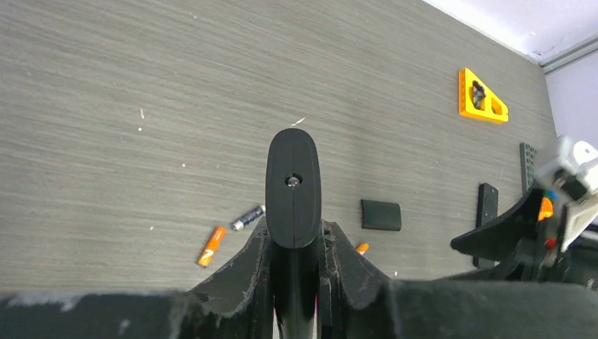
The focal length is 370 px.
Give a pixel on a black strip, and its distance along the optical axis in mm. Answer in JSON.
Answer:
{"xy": [485, 207], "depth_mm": 609}

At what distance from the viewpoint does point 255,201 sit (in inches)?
16.59

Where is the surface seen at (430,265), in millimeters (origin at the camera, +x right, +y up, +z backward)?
(191, -140, -524)

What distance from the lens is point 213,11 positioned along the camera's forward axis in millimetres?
466

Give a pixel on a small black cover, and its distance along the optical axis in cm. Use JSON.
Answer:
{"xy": [380, 215], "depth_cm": 49.6}

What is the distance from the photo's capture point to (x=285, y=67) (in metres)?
0.495

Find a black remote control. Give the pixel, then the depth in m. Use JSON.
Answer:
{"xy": [293, 184], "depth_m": 0.099}

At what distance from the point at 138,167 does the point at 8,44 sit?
158 millimetres

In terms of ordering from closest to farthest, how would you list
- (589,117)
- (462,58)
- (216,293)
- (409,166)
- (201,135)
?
(216,293) < (201,135) < (409,166) < (462,58) < (589,117)

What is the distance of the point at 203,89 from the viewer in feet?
1.406

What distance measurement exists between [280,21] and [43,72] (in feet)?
0.955

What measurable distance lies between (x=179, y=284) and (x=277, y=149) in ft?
0.994

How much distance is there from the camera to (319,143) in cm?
48.9

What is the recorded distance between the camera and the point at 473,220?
23.69 inches

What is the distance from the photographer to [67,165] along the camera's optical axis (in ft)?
1.119

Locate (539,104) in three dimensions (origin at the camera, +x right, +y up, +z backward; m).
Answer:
(0.552, 0.149, -0.828)

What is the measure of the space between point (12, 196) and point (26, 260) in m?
0.055

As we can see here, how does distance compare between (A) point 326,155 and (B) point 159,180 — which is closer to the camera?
(B) point 159,180

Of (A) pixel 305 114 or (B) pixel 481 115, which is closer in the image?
(A) pixel 305 114

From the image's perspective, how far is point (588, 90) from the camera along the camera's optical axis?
825 mm
